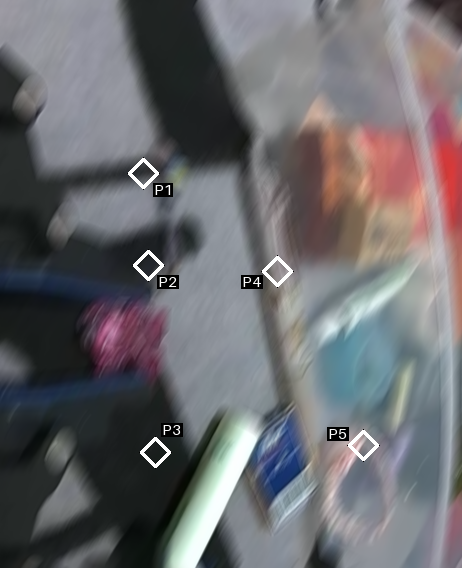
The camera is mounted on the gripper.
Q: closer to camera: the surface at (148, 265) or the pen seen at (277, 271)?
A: The surface at (148, 265).
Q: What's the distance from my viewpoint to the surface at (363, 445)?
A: 159 millimeters.
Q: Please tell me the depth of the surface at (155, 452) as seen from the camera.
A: 133 millimeters.
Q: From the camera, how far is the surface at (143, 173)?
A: 135 millimeters.
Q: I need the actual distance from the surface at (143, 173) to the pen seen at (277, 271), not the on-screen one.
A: 63 millimeters.
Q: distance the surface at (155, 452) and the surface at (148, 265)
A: 63 millimeters.
